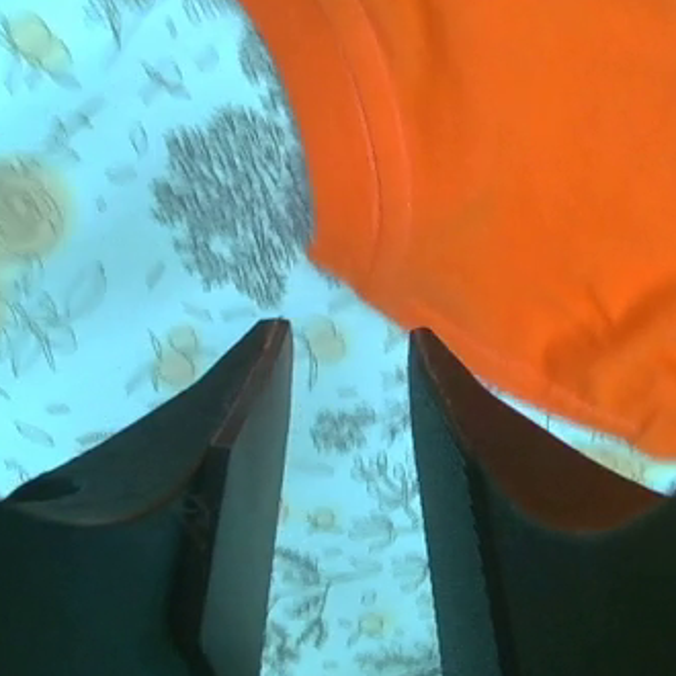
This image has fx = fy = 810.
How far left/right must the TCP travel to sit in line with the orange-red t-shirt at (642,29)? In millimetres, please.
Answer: right by 75 millimetres
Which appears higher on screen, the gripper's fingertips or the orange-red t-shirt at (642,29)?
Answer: the orange-red t-shirt at (642,29)
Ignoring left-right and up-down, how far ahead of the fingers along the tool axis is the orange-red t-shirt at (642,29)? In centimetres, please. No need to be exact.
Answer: 9 centimetres
